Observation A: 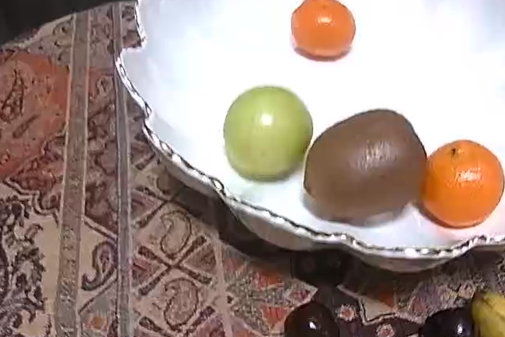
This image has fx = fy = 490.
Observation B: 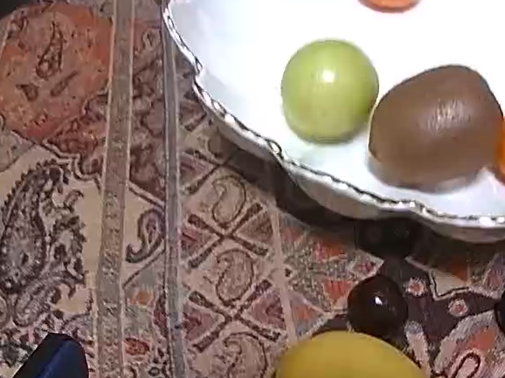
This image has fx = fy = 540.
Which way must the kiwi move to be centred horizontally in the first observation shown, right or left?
Left
